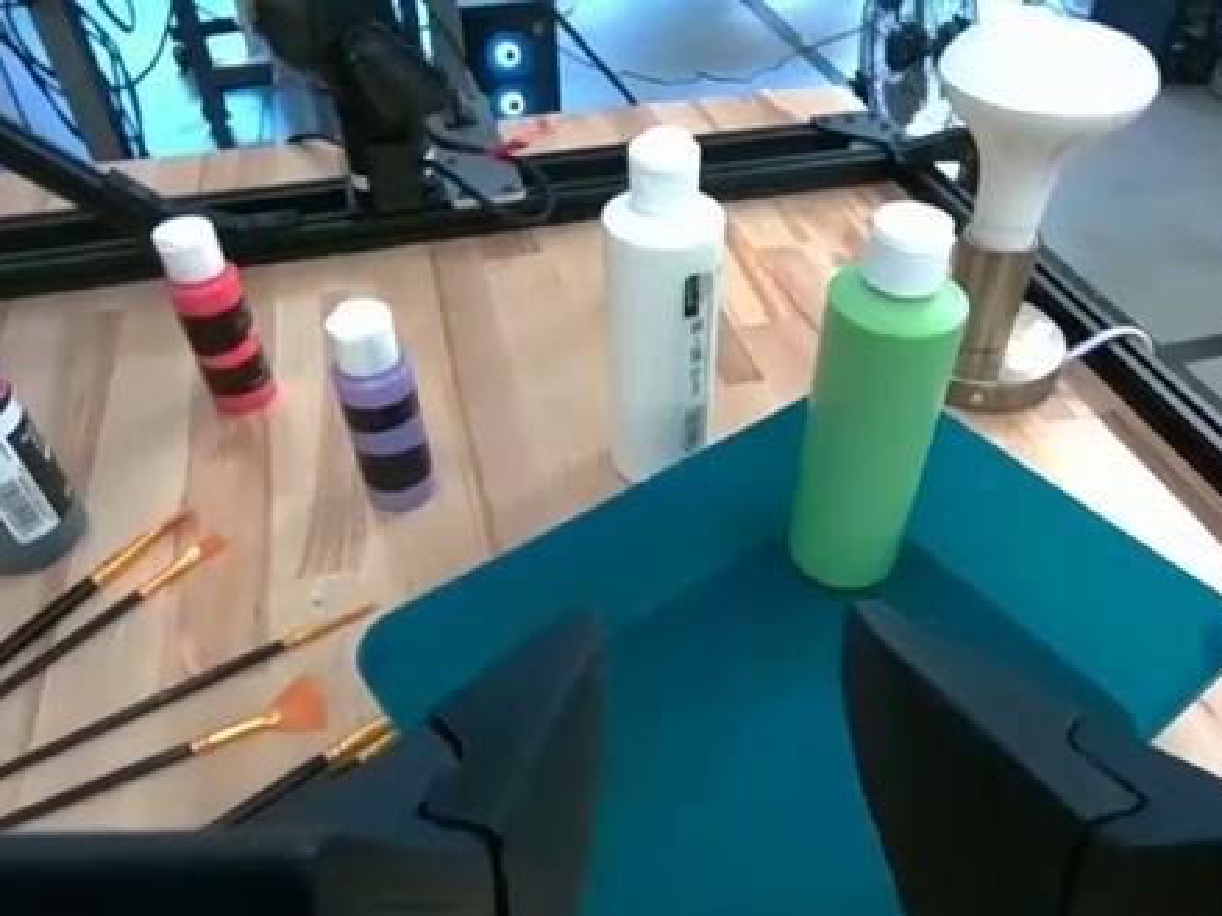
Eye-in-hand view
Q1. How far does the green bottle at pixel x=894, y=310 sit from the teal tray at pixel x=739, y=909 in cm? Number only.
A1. 20.9

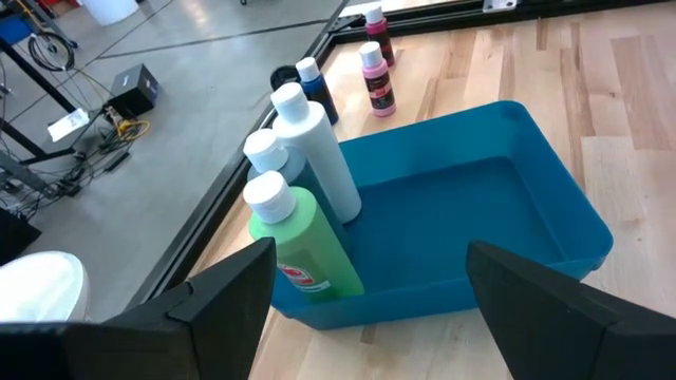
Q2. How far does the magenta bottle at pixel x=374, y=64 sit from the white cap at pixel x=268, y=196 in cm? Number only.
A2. 30.1

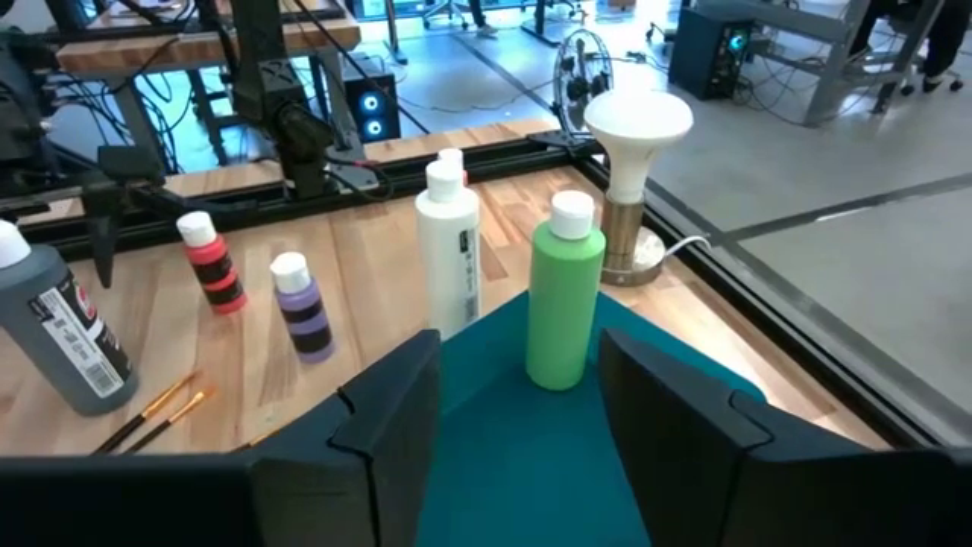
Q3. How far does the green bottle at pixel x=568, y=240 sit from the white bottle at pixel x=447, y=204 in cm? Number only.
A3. 9.9

